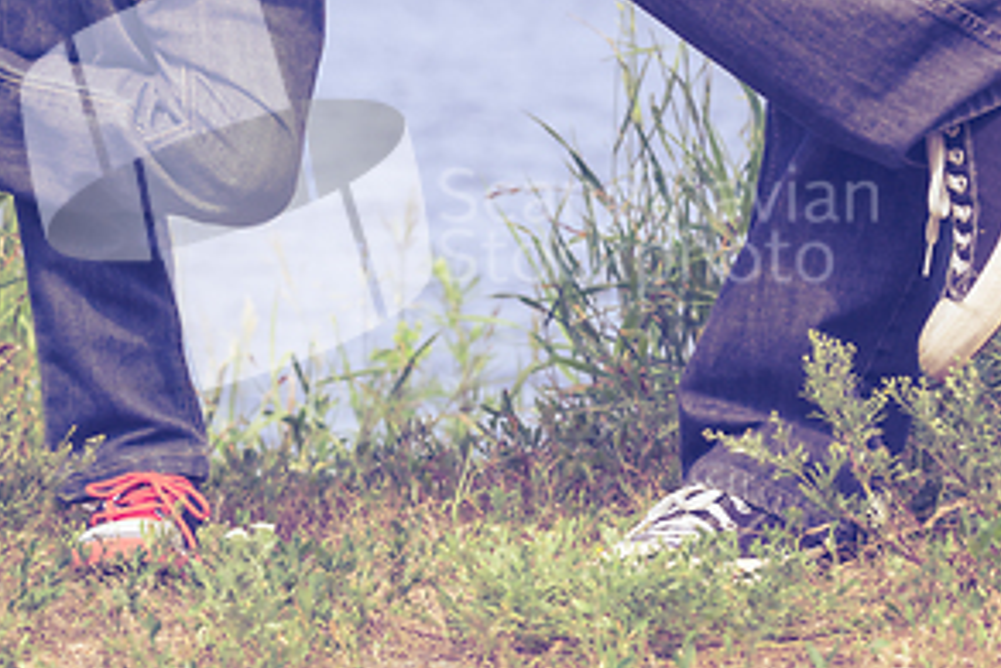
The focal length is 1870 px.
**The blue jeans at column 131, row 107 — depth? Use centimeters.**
Approx. 142.6 cm

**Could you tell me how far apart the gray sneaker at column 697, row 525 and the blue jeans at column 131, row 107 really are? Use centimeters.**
Approx. 52.5 cm

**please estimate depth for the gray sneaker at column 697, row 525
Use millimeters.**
Approx. 1331 mm

